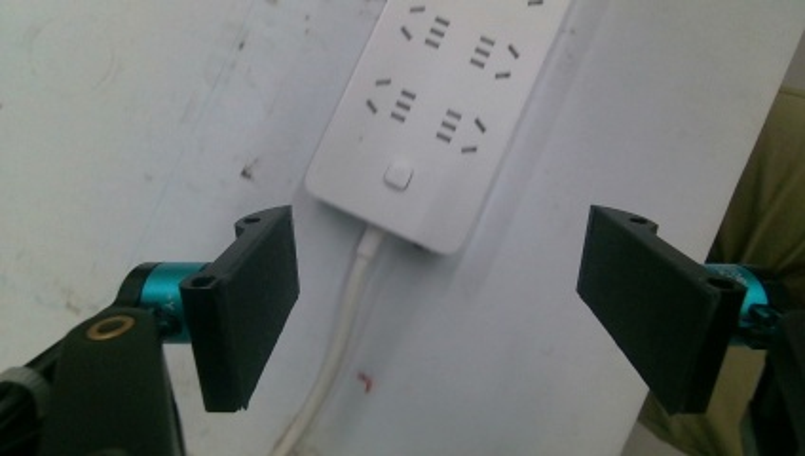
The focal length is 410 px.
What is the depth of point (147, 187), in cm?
23.6
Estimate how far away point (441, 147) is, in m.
0.20
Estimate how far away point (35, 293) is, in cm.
23.4
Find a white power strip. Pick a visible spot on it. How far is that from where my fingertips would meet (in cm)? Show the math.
Where the fingertips would meet: pixel (439, 251), depth ≈ 11.2 cm
White power strip: pixel (414, 141), depth ≈ 20.5 cm
Forward = object depth − fingertip depth = 20.5 − 11.2 = 9.3 cm
Right of the fingertips ≈ -0.4 cm
Down from the fingertips ≈ -4.9 cm
Total distance = √(forward² + right² + down²) = √(9.3² + (-0.4)² + (-4.9)²) = 10.5 cm
